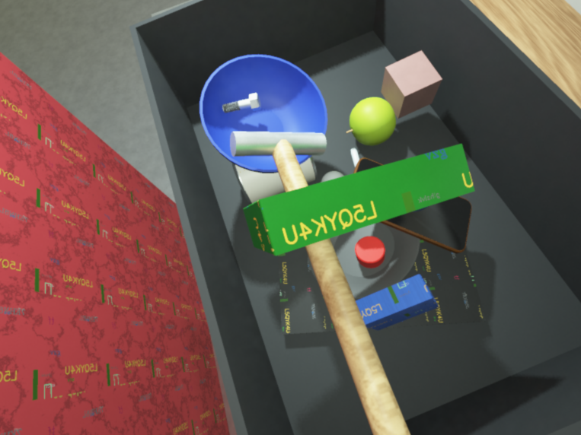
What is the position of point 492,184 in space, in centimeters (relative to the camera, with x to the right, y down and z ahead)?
(28.9, -4.8, 46.0)

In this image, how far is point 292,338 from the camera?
424mm

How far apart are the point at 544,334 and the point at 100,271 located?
0.866 m

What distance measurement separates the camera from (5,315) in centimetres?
51.0

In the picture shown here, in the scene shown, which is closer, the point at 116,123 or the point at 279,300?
the point at 279,300

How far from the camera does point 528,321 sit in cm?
39.5

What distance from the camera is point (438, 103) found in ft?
1.649

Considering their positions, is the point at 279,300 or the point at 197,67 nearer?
the point at 279,300

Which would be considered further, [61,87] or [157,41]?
[61,87]

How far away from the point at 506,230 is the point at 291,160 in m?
0.319

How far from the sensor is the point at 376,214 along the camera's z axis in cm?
23.3

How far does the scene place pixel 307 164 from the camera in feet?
1.465

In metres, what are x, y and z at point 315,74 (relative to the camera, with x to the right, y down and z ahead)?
(0.046, -0.263, 0.584)

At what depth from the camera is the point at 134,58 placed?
2.027 metres

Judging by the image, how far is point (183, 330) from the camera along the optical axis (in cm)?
111.0

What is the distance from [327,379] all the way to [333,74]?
1.632 ft

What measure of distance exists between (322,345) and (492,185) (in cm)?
33.0

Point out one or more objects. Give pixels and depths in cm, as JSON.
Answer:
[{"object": "bolt", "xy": [244, 104], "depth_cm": 41.5}, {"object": "cylinder", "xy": [370, 252], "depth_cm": 38.1}, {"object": "box", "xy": [397, 303], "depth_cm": 33.0}, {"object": "bowl", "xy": [279, 105], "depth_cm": 45.5}]
